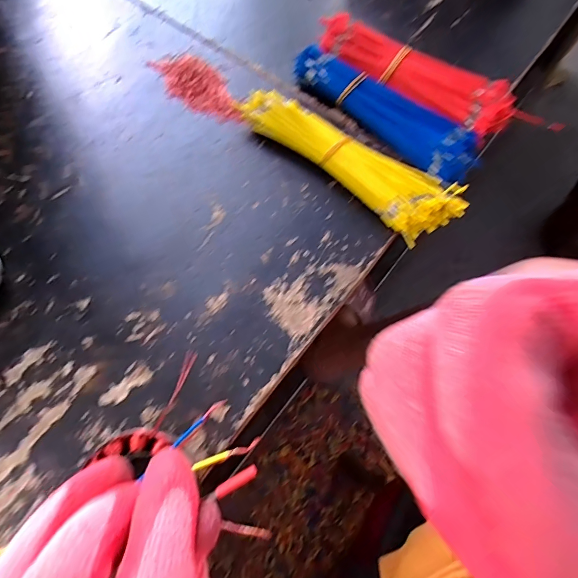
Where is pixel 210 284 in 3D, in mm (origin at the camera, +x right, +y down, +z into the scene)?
(-77, -5, 400)

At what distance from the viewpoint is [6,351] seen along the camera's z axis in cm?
37.1

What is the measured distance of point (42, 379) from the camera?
0.359 metres

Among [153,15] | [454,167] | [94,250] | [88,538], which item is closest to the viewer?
[88,538]

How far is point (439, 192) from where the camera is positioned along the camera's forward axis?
0.429 m

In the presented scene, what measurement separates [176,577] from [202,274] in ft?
1.016

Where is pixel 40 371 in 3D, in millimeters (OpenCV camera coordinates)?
(-222, 74, 362)

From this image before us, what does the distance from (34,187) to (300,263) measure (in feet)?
1.011

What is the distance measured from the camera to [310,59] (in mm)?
496

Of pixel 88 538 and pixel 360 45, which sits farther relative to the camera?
pixel 360 45

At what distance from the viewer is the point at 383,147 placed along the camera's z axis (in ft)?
1.540

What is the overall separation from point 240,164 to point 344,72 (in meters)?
0.176

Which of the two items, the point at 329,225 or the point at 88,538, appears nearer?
the point at 88,538

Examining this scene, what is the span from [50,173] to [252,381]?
332mm

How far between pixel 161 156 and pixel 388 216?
0.265 metres

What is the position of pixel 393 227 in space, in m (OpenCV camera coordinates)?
(0.109, -0.065, 0.425)

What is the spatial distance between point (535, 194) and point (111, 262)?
3.774 ft

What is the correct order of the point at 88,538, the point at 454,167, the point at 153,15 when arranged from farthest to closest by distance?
1. the point at 153,15
2. the point at 454,167
3. the point at 88,538

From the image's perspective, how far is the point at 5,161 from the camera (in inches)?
18.21

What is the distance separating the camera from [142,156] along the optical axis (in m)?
0.465

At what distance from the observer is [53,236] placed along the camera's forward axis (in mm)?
425

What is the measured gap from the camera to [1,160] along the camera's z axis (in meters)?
0.463
